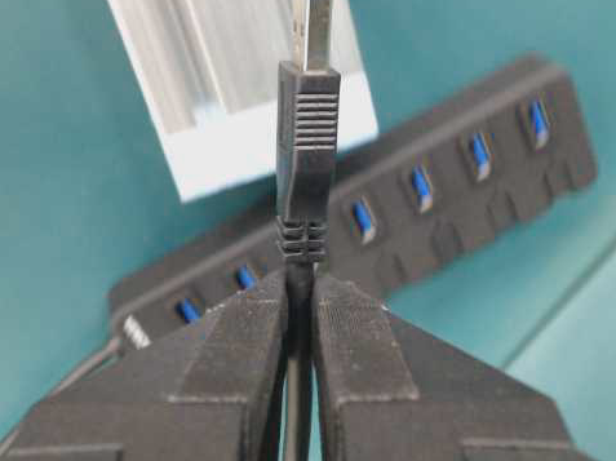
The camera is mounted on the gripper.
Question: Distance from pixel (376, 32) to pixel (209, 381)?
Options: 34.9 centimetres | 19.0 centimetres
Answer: 19.0 centimetres

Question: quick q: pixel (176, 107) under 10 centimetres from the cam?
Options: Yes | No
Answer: No

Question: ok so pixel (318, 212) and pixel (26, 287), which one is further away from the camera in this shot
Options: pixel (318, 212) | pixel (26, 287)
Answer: pixel (26, 287)

